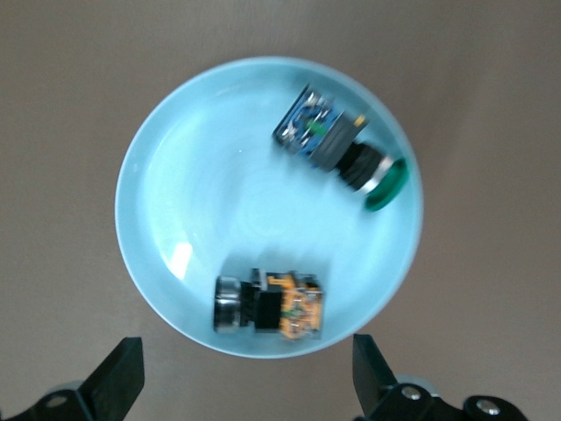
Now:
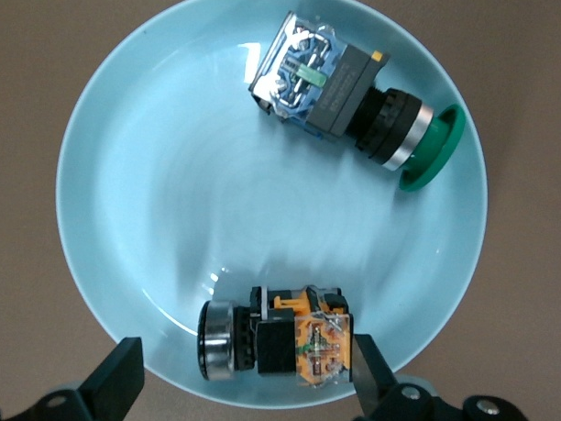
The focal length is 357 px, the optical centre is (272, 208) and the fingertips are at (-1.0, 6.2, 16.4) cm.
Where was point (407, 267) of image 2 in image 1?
[362, 262]
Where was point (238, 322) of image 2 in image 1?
[243, 292]
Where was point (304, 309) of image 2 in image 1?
[290, 286]
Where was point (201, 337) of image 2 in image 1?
[215, 301]
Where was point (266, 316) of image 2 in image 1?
[266, 288]
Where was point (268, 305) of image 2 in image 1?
[266, 281]
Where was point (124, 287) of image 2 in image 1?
[153, 259]
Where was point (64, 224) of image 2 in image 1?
[118, 209]
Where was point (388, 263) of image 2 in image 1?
[349, 259]
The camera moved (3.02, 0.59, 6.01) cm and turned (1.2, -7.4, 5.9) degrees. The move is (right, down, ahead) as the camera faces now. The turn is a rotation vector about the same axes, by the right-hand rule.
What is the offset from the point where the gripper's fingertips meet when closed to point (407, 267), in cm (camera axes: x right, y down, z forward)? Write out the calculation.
In image 1: (362, 262)
Lens distortion: small
Without the rotation = (362, 262) rotated by (-1.2, 7.4, -5.9) degrees = (419, 260)
Disparity in x = 419 - 407 = 12 px
Pixels from centre = 419 - 272 = 147 px
Depth = (focal length × move right - pixels from centre × move ahead) / disparity = (357 × 3.02 - 147 × 6.01) / 12 = (1078.14 - 883.47) / 12 = 194.67 / 12 = 16.2 cm
Right of the camera = (x - centre x) × depth / focal length = (407 - 272) × 16.2 / 357 = 6.1 cm
Down from the camera = (y - centre y) × depth / focal length = (267 - 208) × 16.2 / 357 = 2.7 cm
Offset = (right, down, depth) - fingertips = (6.1, 2.7, 16.2) - (-1.0, 6.2, 16.4) = (7.1, -3.5, -0.2) cm
If I closed now, would that point be between the fingertips? no
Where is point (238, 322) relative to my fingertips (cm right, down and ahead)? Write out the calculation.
In image 1: (243, 292)
Lens distortion: small
Without the rotation = (243, 292) rotated by (-1.2, 7.4, -5.9) degrees = (298, 300)
Disparity in x = 298 - 238 = 60 px
Pixels from centre = 298 - 272 = 26 px
Depth = (focal length × move right - pixels from centre × move ahead) / disparity = (357 × 3.02 - 26 × 6.01) / 60 = (1078.14 - 156.26) / 60 = 921.88 / 60 = 15.4 cm
Right of the camera = (x - centre x) × depth / focal length = (238 - 272) × 15.4 / 357 = -1.5 cm
Down from the camera = (y - centre y) × depth / focal length = (322 - 208) × 15.4 / 357 = 4.9 cm
Offset = (right, down, depth) - fingertips = (-1.5, 4.9, 15.4) - (-1.0, 6.2, 16.4) = (-0.5, -1.3, -1.0) cm
If I closed now, would that point be between the fingertips? maybe
